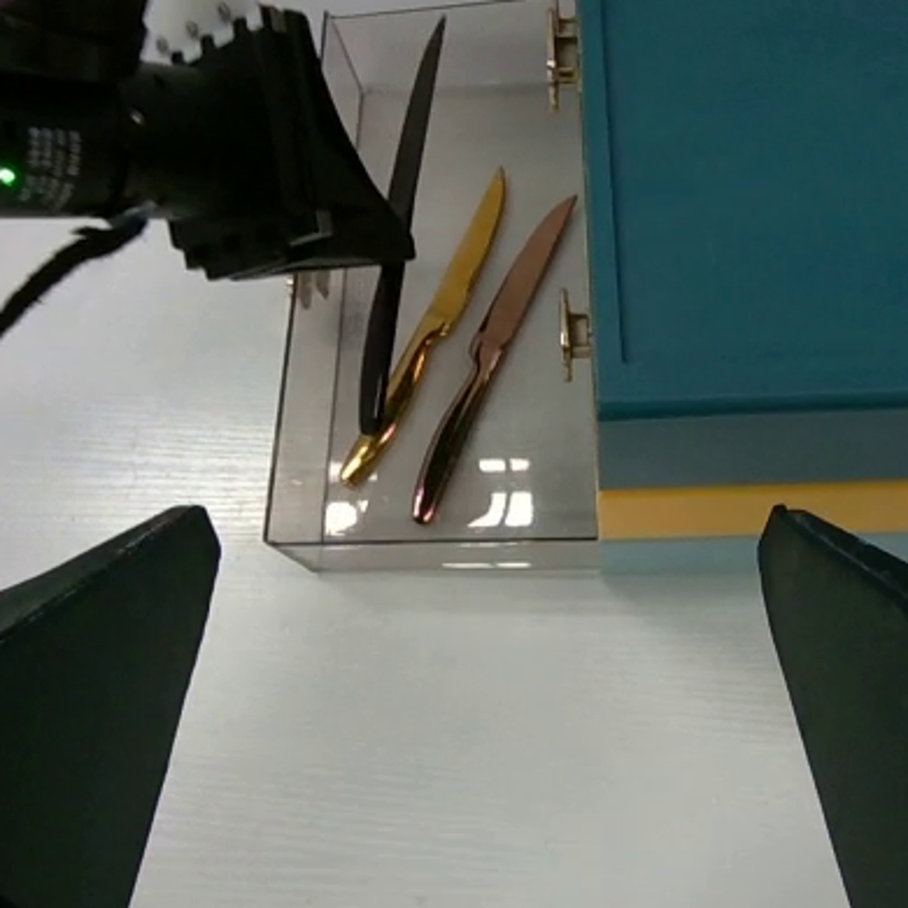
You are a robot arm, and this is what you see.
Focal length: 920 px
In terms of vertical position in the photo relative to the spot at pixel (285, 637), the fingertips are further up.
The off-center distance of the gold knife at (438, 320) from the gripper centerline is 26mm left.
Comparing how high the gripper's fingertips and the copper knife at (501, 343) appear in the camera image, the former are lower.
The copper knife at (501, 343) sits 375mm from the gripper's fingertips.
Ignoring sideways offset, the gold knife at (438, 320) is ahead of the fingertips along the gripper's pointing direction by 301mm.
